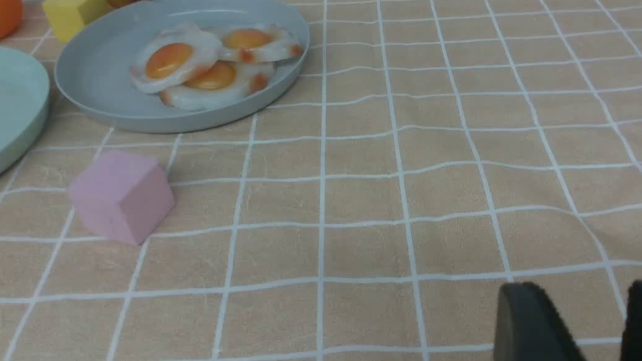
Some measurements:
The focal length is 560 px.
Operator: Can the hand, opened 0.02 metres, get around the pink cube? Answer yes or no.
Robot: no
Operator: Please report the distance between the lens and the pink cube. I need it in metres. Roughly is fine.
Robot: ~0.29 metres
